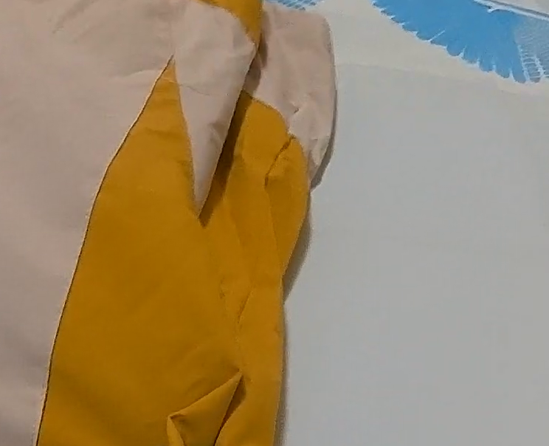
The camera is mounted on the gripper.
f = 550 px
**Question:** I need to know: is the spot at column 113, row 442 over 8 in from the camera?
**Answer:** nope

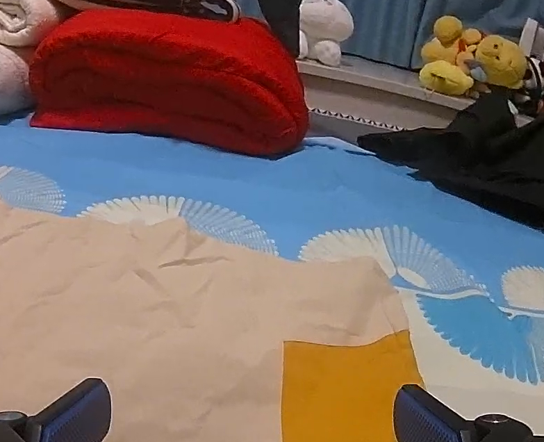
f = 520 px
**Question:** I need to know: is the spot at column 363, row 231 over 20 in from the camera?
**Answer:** yep

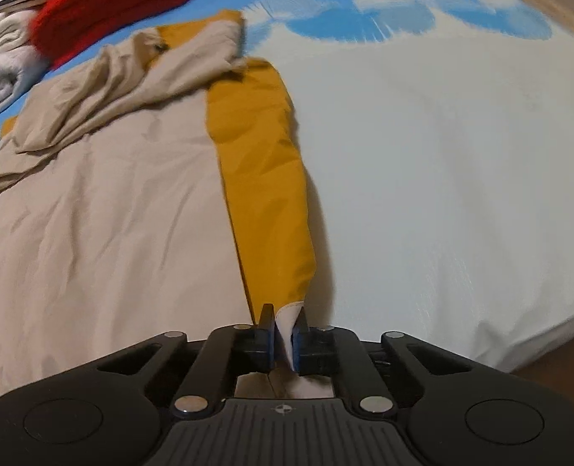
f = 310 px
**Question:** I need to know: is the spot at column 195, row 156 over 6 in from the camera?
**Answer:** yep

